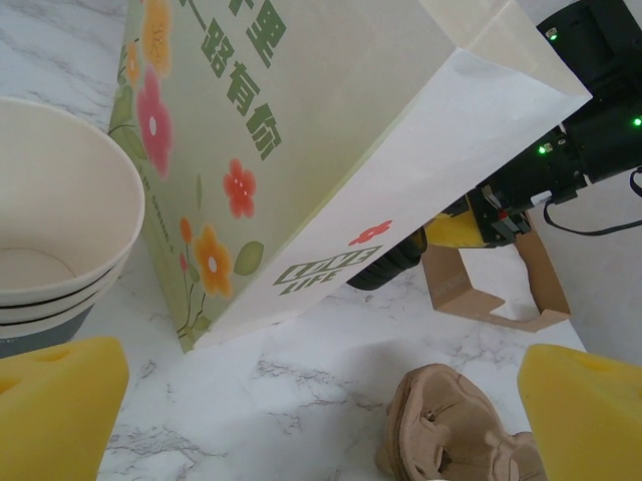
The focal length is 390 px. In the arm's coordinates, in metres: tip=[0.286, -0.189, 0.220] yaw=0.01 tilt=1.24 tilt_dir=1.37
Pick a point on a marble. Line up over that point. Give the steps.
Marble: at (284, 401)
Going straight down, the gripper lands at: (138, 465)
Error right in the picture ≈ 0.095 m
Error up in the picture ≈ 0.054 m
Picture right, in the arm's axes = (cos(yaw), sin(yaw)) = (cos(0.01), sin(0.01)) = (1.000, 0.010)
Picture up, in the arm's axes = (-sin(yaw), cos(yaw)) = (-0.010, 1.000)
Move = error right · picture right + error up · picture up = 0.095 · (1.000, 0.010) + 0.054 · (-0.010, 1.000) = (0.094, 0.055) m
Target = tip + move = (0.286, -0.189) + (0.094, 0.055) = (0.380, -0.134) m
Length of the move = √(0.094² + 0.055²) = 0.109 m
Lined up before the move (within 0.02 m)? 0.109 ≥ 0.02, so no
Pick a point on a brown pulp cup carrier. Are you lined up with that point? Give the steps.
Brown pulp cup carrier: at (444, 430)
Going straight down, the gripper lands at: (138, 465)
Error right in the picture ≈ 0.245 m
Error up in the picture ≈ 0.049 m
Picture right, in the arm's axes = (cos(yaw), sin(yaw)) = (cos(0.01), sin(0.01)) = (1.000, 0.010)
Picture up, in the arm's axes = (-sin(yaw), cos(yaw)) = (-0.010, 1.000)
Move = error right · picture right + error up · picture up = 0.245 · (1.000, 0.010) + 0.049 · (-0.010, 1.000) = (0.245, 0.051) m
Target = tip + move = (0.286, -0.189) + (0.245, 0.051) = (0.531, -0.138) m
Length of the move = √(0.245² + 0.051²) = 0.250 m
Lined up (within 0.02 m)? 0.250 ≥ 0.02, so no
